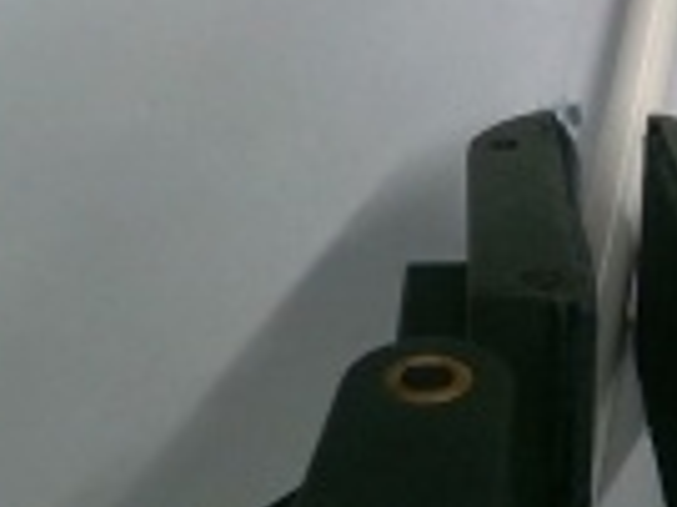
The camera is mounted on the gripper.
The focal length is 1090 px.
Measured in 3D, the distance from the spot at pixel <132, 213> to the spot at pixel <609, 153> is 4.9 cm.
Measured in 3D, the distance from the spot at pixel <77, 47> to the spot at pixel <188, 62> is 1.2 cm.
Measured in 3D, the distance from the spot at pixel <142, 82> to the spot at pixel <644, 47> is 5.7 cm.
Measured from the camera, the spot at pixel <644, 47> is 12.2 cm away.
Along the camera's viewing axis, the spot at pixel <77, 47> is 12.1 cm out.
The spot at pixel <609, 153> lies at roughly 11.0 cm from the camera.
